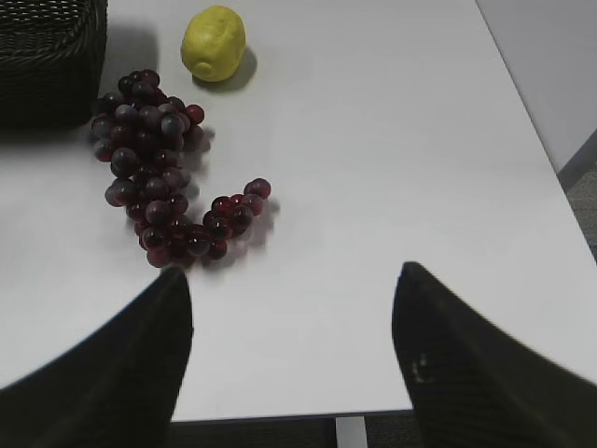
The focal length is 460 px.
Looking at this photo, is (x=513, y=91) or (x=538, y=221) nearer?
(x=538, y=221)

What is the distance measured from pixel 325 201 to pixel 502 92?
25.5 centimetres

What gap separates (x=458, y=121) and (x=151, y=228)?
0.337 m

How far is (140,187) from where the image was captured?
0.391 m

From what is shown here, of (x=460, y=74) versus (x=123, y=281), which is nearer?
(x=123, y=281)

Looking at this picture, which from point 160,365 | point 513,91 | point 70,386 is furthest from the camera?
point 513,91

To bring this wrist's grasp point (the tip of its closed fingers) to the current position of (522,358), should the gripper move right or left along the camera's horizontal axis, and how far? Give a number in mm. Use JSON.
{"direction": "right", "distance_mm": 38}

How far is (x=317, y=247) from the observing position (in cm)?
41.0

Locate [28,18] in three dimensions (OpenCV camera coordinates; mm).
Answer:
(-318, -221, 538)

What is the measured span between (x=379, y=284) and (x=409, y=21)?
409 millimetres

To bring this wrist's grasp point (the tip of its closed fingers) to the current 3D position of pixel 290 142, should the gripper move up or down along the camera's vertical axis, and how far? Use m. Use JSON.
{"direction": "up", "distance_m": 0.095}

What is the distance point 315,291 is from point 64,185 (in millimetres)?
280

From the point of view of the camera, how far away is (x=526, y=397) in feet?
0.212

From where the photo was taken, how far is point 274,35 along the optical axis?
62.4 cm

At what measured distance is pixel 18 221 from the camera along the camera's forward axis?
17.24 inches

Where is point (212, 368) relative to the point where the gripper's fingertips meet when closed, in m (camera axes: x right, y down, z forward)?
(-0.065, 0.096, 0.225)

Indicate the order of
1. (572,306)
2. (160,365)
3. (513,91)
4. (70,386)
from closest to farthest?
(70,386)
(160,365)
(572,306)
(513,91)

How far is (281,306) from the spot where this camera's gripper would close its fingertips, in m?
0.261

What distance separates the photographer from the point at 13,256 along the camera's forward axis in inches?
16.26

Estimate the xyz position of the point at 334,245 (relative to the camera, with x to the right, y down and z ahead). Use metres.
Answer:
(0.030, 0.035, 0.411)

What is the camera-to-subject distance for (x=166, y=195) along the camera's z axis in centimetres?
39.4

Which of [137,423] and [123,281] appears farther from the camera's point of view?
[123,281]

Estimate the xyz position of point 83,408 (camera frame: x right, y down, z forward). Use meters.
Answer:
(-0.030, 0.028, 0.064)

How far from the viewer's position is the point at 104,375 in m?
0.072

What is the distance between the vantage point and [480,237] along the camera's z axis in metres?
0.409

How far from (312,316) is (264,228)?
0.099 meters

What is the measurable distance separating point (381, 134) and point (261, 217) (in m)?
0.165
